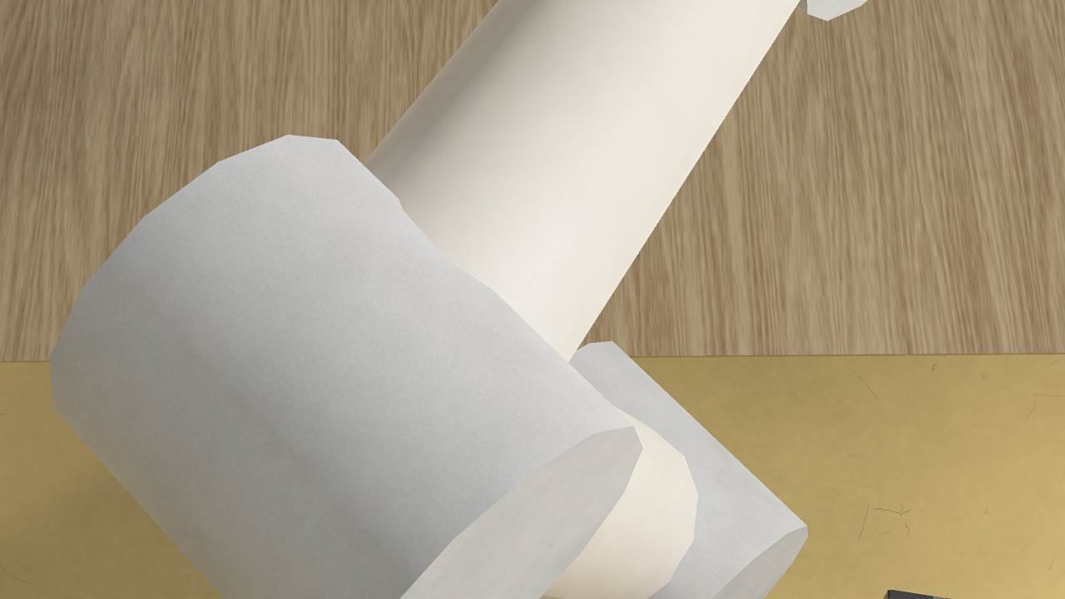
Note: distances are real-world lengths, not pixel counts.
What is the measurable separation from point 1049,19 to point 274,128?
0.76 meters

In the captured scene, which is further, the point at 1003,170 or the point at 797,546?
the point at 1003,170

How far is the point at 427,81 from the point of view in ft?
5.93

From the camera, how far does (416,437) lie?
421 mm

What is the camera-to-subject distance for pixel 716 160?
177.2 centimetres

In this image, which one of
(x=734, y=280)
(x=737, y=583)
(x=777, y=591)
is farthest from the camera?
(x=734, y=280)

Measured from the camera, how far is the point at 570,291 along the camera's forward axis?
1.610 feet

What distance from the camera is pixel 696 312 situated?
1698 millimetres

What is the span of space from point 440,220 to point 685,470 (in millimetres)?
267

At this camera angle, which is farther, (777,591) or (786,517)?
(777,591)

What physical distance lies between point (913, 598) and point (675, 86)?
38.4cm

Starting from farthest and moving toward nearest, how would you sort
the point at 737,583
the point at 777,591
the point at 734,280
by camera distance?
the point at 734,280
the point at 777,591
the point at 737,583

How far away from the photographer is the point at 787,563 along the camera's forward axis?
77.1 centimetres

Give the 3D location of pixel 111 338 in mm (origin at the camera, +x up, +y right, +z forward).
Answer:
(-9, -99, 446)

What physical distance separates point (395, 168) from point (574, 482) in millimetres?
100

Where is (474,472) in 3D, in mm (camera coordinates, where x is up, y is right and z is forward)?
(-38, -13, 418)

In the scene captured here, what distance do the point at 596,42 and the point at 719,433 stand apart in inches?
15.88

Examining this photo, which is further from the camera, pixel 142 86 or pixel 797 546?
pixel 142 86

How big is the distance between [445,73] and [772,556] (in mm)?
281

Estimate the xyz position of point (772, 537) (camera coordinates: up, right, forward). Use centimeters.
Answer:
(-8.9, 9.0, 71.6)

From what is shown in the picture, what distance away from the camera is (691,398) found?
0.91 meters

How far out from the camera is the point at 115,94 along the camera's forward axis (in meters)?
1.79

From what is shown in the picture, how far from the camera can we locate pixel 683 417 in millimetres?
754
